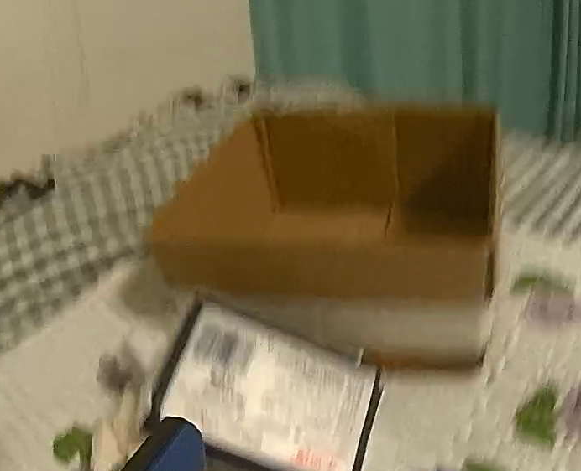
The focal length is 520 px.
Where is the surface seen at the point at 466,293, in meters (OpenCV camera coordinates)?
(0.096, 0.032, 0.271)

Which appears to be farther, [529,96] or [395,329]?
[529,96]

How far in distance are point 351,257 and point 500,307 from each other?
15.6cm

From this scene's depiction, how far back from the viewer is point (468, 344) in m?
0.296

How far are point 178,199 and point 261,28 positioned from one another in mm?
691

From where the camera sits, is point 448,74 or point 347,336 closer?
point 347,336

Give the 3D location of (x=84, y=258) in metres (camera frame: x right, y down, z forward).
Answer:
(-0.183, 0.017, 0.430)

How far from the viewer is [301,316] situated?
31.7 cm

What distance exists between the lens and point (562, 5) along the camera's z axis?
1.815 meters

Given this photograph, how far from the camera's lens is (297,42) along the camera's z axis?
106.9 cm

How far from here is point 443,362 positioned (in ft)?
1.030

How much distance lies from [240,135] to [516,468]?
335 mm

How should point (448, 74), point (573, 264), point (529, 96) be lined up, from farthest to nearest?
point (529, 96) → point (448, 74) → point (573, 264)

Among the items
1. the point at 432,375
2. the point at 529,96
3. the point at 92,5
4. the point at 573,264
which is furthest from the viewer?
the point at 529,96

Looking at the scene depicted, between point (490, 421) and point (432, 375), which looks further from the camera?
point (432, 375)

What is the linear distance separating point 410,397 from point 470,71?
58.40 inches

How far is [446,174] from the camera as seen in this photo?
0.428 metres

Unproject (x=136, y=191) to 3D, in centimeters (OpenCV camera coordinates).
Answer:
(-15.1, -4.3, 48.6)

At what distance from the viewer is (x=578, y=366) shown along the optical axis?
0.298m

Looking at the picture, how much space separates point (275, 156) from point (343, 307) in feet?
0.691

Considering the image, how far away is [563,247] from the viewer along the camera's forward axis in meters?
0.398

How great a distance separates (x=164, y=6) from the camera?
2.559ft

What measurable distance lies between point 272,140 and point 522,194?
25.4 cm
